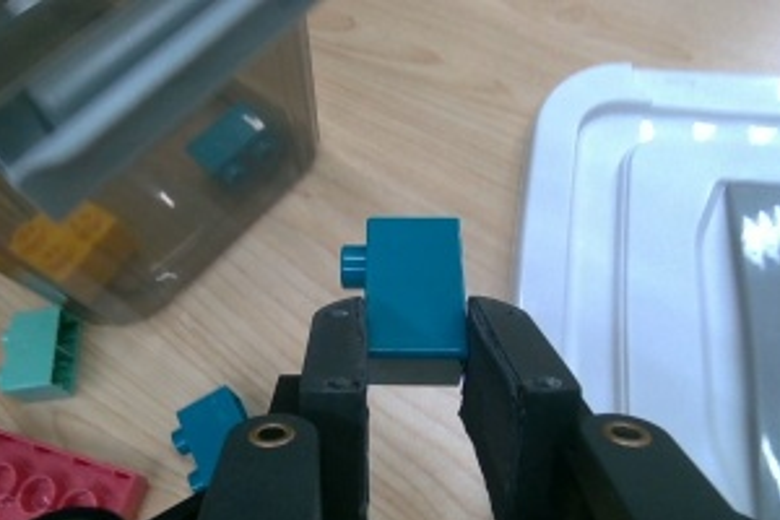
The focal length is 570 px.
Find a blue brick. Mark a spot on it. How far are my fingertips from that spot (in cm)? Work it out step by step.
Where the fingertips would meet: pixel (415, 344), depth ≈ 11.2 cm
Blue brick: pixel (37, 375), depth ≈ 20.0 cm
Ahead = object depth - fingertip depth = 20.0 - 11.2 = 8.8 cm
Right of the fingertips ≈ -12.7 cm
Down from the fingertips ≈ 1.6 cm
Distance = sqrt(ahead^2 + right^2 + down^2) = sqrt(8.8^2 + (-12.7)^2 + 1.6^2) = 15.5 cm
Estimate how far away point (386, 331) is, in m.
0.109
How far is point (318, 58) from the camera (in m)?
0.274
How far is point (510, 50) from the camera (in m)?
0.263
